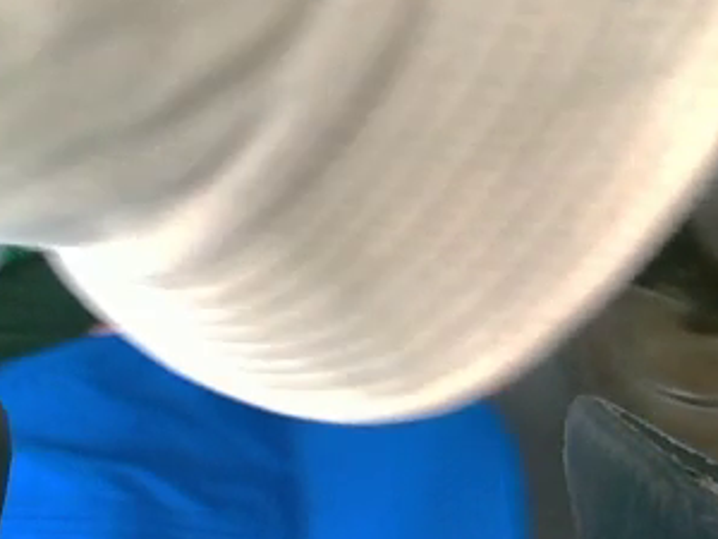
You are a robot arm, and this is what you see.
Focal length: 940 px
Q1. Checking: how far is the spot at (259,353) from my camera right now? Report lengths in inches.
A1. 7.5 inches.

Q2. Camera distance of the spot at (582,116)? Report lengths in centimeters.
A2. 14.6 centimeters.

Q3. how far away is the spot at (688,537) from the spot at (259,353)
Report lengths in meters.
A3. 0.103 meters.

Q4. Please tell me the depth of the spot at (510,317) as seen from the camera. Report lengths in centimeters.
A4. 17.1 centimeters.

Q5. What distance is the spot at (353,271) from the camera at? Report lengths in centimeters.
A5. 16.4 centimeters.

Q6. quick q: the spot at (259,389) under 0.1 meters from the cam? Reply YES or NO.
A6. NO.

